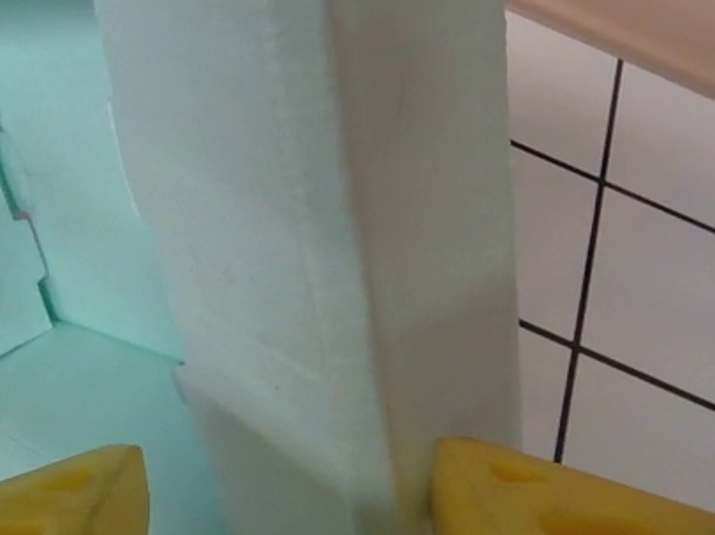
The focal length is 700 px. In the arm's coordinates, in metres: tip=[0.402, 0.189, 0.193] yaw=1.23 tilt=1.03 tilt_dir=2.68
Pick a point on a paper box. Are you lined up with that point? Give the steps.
Paper box: pixel (307, 145)
Spot straight below the gripper: (262, 504)
Error right in the image ≈ -0.004 m
Error up in the image ≈ 0.027 m
Image right, in the arm's axes = (cos(yaw), sin(yaw)) = (cos(1.23), sin(1.23)) = (0.334, 0.942)
Image up, in the arm's axes = (-sin(yaw), cos(yaw)) = (-0.942, 0.334)
Move = error right · image right + error up · image up = -0.004 · (0.334, 0.942) + 0.027 · (-0.942, 0.334) = (-0.027, 0.005) m
New position = tip + move = (0.402, 0.189) + (-0.027, 0.005) = (0.375, 0.194) m
Distance to move = √((-0.027)² + 0.005²) = 0.027 m
Lined up (within 0.02 m)? 0.027 ≥ 0.02, so no
